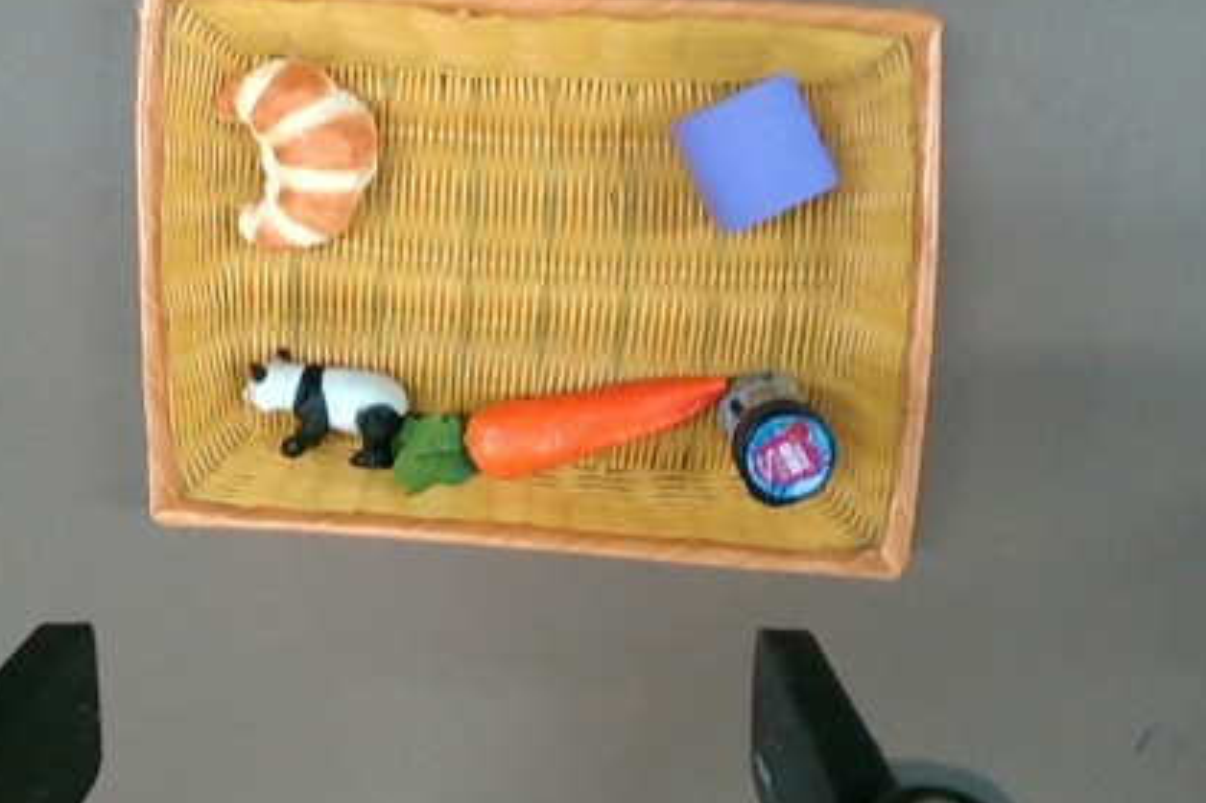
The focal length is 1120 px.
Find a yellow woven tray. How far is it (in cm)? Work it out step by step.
Pixel: (533, 248)
Edges: (141, 256), (932, 294)
Size in pixels = sqrt((932 - 141)^2 + (294 - 256)^2) = 792 px
Real size ≈ 39.7 cm
Distance = focal length * real size / size in pixels = 1120 * 39.7 / 792 = 56.1 cm
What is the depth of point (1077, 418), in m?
0.611
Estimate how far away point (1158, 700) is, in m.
0.626
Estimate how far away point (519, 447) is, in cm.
59.7
